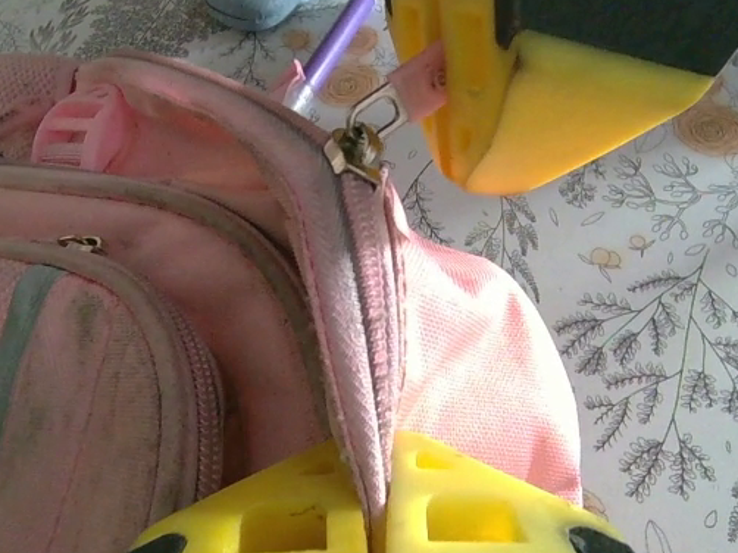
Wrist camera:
<question>Which is farther away in this picture, the point at column 419, row 350 or the point at column 128, row 199?
Options: the point at column 128, row 199 | the point at column 419, row 350</question>
<answer>the point at column 128, row 199</answer>
<question>Which is farther away in this picture, the point at column 218, row 477 or the point at column 190, row 293?
Options: the point at column 190, row 293 | the point at column 218, row 477</question>
<answer>the point at column 190, row 293</answer>
<question>Which is farther away in this picture, the point at column 569, row 31 or the point at column 87, row 390?
Options: the point at column 569, row 31 | the point at column 87, row 390</question>
<answer>the point at column 87, row 390</answer>
